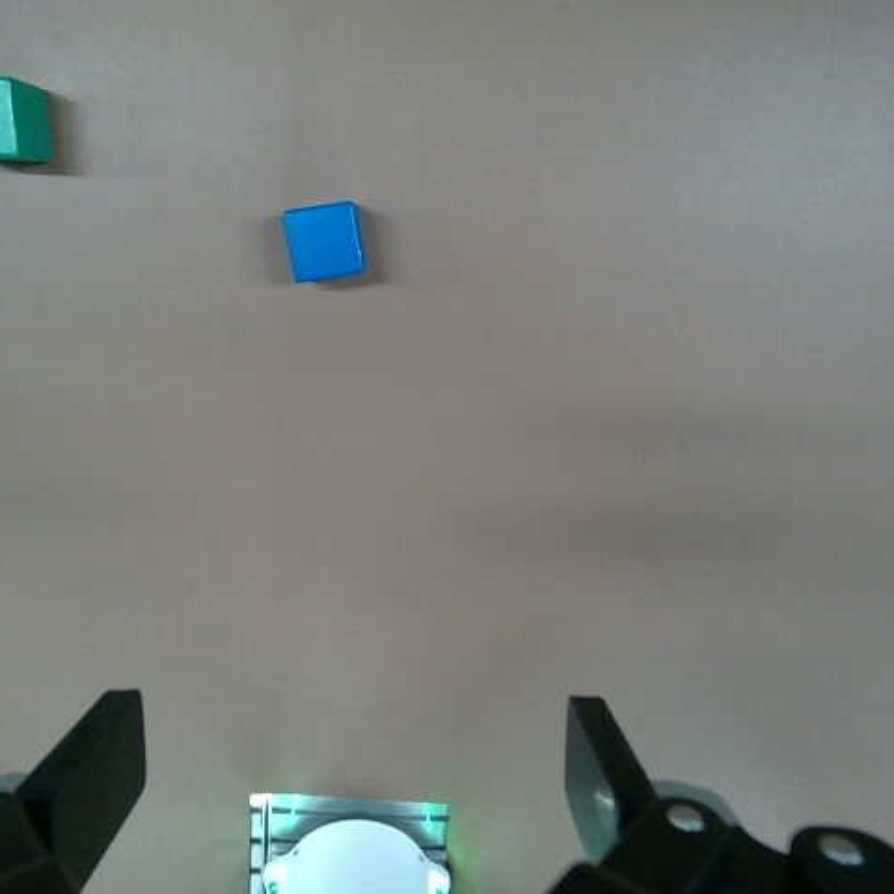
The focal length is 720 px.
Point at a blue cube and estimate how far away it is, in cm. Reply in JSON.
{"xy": [321, 231], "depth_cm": 49.6}
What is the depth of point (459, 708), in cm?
67.1
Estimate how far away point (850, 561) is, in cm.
63.1
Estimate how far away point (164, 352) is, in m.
0.569
